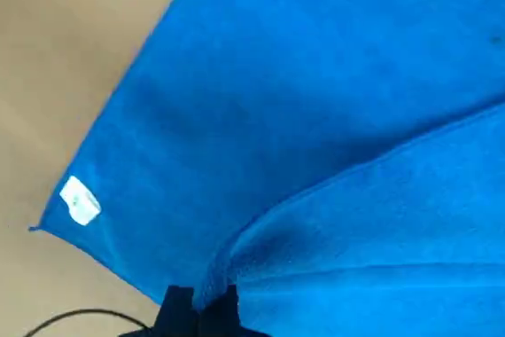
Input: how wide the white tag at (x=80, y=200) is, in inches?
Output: Around 1.3 in across.
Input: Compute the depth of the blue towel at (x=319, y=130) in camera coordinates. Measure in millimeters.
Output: 216 mm or so.
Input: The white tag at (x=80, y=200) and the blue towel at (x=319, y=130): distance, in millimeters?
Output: Best guess: 185 mm.
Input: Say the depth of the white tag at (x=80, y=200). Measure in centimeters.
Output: Roughly 26.7 cm.
